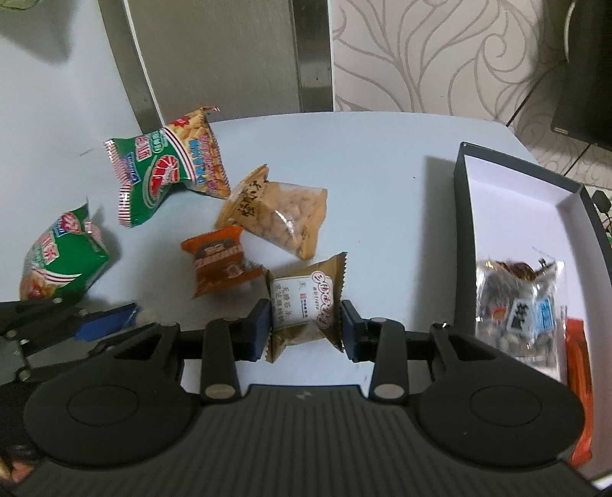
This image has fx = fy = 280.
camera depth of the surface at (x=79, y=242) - 19.6 centimetres.
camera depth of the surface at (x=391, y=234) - 23.6 centimetres.
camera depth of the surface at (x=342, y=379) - 16.4 centimetres.
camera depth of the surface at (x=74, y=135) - 47.3 centimetres.
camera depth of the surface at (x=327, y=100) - 43.7 centimetres.
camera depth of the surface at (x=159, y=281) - 22.2 centimetres.
